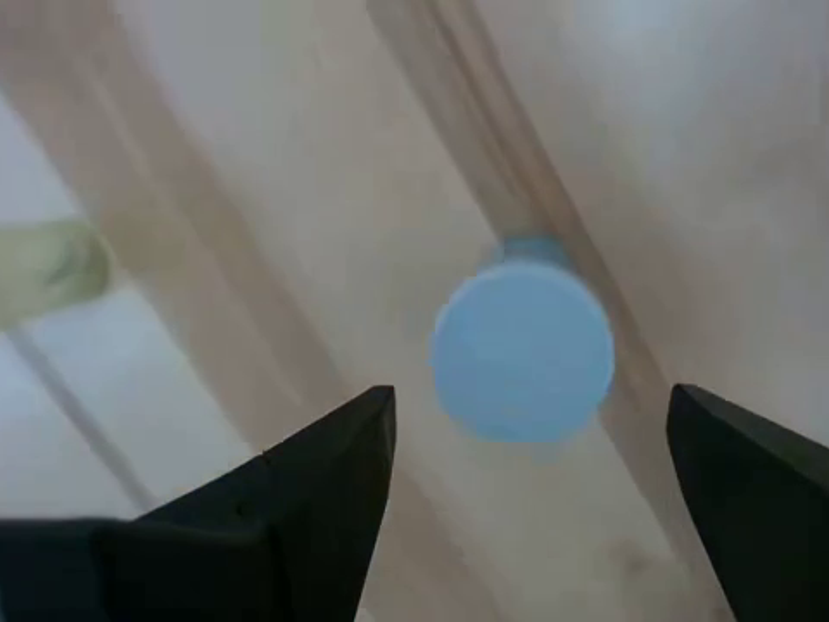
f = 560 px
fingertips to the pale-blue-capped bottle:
left by 1 cm; up by 2 cm; back by 3 cm
